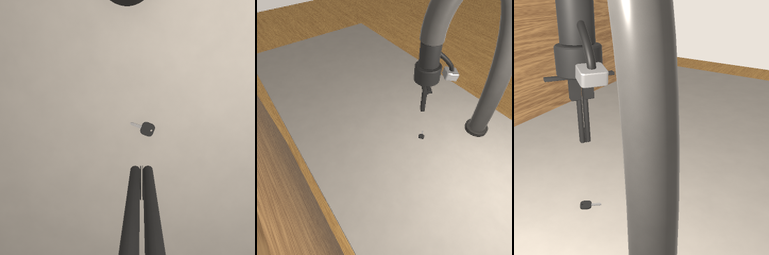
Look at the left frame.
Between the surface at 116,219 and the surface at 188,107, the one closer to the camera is the surface at 188,107.
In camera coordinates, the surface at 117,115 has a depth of 0.278 meters.
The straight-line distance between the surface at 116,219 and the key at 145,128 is 0.188 meters.
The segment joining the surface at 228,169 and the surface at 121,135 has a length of 0.207 meters.
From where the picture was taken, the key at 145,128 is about 0.275 meters away.
